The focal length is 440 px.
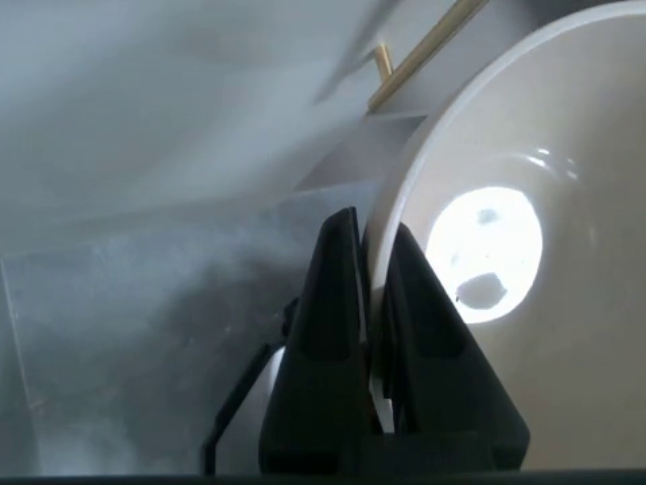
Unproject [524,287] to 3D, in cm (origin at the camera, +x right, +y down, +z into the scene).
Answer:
(7.7, 1.7, 16.5)

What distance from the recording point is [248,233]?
0.80m

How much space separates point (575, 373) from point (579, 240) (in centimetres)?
4.8

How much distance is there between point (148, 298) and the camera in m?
0.73

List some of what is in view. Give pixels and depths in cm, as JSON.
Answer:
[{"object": "bowl", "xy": [603, 256], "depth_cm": 15.6}]

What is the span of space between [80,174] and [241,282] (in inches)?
17.84

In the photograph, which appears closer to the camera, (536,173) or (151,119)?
(536,173)

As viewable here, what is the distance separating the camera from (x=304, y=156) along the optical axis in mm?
472

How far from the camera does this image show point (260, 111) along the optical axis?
1.061 feet

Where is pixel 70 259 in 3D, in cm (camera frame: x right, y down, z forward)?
(-39.9, 2.7, 69.2)

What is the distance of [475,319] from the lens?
16.6cm

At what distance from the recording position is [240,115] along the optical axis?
0.32m

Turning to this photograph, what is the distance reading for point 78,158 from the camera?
1.065 ft

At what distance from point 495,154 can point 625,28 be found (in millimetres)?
49

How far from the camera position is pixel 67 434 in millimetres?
676

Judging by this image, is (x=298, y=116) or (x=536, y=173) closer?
(x=536, y=173)

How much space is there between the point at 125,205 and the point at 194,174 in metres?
0.11
